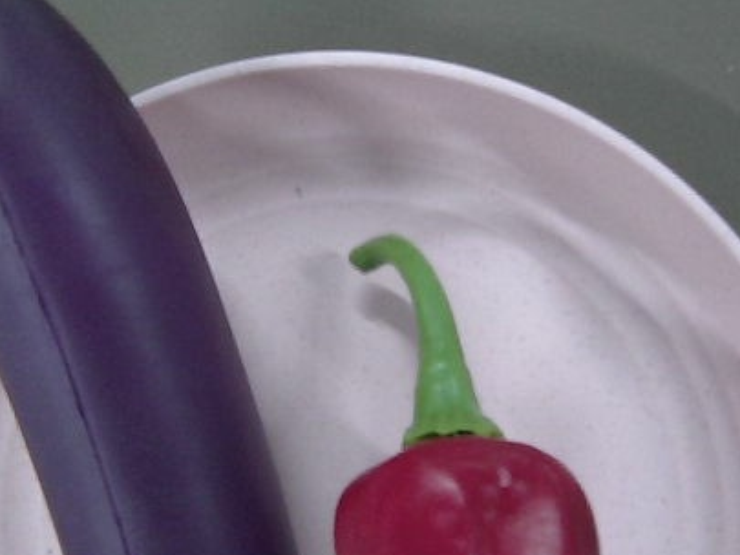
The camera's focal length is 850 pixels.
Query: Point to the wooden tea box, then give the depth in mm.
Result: I don't see the wooden tea box anywhere in the frame.
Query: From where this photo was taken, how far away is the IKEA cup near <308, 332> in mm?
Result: I can't see the IKEA cup here.
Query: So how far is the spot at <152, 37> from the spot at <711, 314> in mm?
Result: 142 mm
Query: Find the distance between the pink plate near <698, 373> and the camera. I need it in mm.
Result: 178 mm
